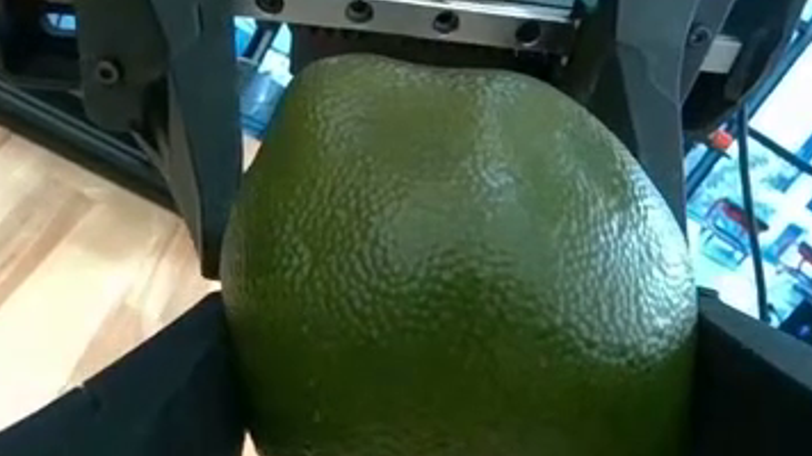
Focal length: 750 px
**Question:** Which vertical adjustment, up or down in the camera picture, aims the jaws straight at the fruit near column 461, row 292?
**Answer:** up

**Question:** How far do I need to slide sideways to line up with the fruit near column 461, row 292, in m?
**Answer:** left 0.005

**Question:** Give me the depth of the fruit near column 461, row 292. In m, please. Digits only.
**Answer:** 0.080

